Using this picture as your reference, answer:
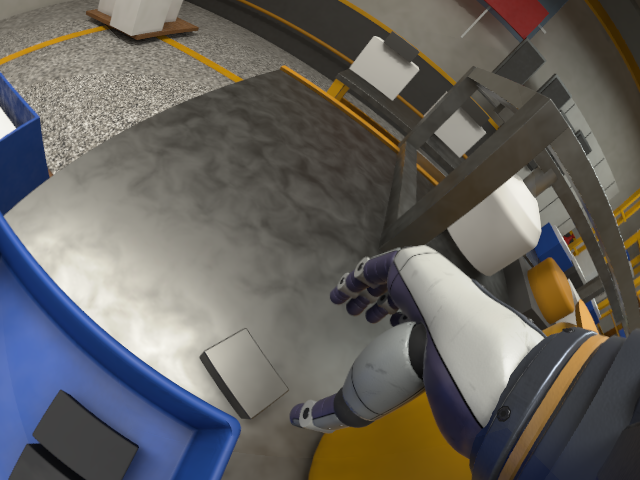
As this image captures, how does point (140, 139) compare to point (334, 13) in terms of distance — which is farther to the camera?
point (334, 13)

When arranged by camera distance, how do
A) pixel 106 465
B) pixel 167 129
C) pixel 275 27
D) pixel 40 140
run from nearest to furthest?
1. pixel 106 465
2. pixel 167 129
3. pixel 40 140
4. pixel 275 27

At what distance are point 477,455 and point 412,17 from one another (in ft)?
16.249

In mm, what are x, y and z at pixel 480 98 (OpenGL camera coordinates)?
(2678, 2361, -3678)

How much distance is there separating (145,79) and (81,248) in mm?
2293

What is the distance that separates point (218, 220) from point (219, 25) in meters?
4.538

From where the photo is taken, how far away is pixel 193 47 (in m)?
2.404

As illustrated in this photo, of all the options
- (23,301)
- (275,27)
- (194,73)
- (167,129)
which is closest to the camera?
(23,301)

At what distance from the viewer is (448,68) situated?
3565mm

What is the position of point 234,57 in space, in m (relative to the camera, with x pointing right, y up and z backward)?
(-1.023, 2.183, -2.716)

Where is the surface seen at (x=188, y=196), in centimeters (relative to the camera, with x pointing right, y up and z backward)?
(-20.8, 6.9, -40.2)

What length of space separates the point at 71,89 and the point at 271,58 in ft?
8.895

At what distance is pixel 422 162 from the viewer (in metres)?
1.020

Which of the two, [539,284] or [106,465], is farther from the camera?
[539,284]

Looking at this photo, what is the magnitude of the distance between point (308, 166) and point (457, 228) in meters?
0.459

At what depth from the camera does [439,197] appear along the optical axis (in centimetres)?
47.0

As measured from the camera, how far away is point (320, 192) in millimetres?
587

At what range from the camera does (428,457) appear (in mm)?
156

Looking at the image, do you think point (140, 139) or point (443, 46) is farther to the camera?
point (443, 46)

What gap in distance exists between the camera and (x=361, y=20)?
10.316 feet

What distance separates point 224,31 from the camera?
3125 mm

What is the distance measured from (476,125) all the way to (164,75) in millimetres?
2752

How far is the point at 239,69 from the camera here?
101.74 inches
